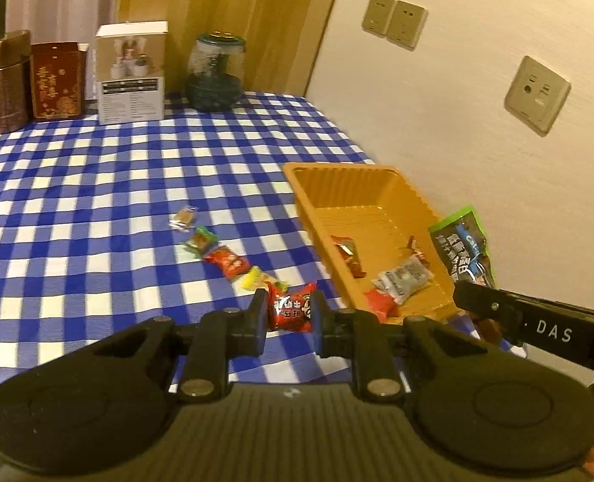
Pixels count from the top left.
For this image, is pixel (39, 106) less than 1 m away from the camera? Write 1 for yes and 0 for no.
1
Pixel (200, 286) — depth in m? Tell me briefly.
Roughly 0.336 m.
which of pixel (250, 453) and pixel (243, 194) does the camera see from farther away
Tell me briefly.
Pixel (243, 194), by depth.
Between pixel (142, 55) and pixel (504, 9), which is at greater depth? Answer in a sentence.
Pixel (142, 55) is deeper.
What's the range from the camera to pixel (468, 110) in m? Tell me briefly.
0.428 m, roughly.
